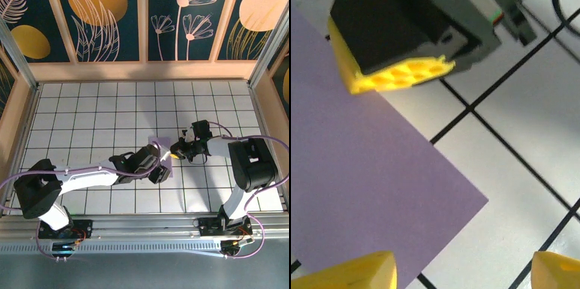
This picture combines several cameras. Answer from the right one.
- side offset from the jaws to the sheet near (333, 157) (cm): left by 7.8
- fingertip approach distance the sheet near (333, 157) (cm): 9.2
